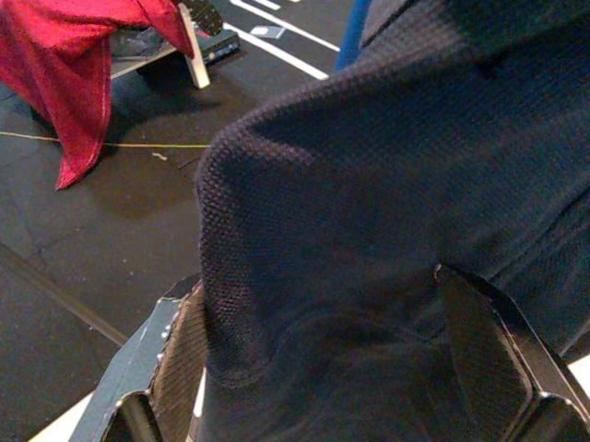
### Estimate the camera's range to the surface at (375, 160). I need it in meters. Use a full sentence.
In this image, the depth of the surface at (375, 160) is roughly 0.074 m.

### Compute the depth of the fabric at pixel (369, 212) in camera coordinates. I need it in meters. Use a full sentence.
Measured from the camera, the fabric at pixel (369, 212) is 0.085 m away.

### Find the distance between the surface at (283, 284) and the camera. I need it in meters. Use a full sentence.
From where the picture was taken, the surface at (283, 284) is about 0.095 m away.

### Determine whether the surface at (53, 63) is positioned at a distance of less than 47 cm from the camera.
No

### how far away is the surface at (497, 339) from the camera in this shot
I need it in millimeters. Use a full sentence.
Relative to the camera, the surface at (497, 339) sits at a depth of 75 mm.

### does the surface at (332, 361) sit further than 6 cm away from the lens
Yes

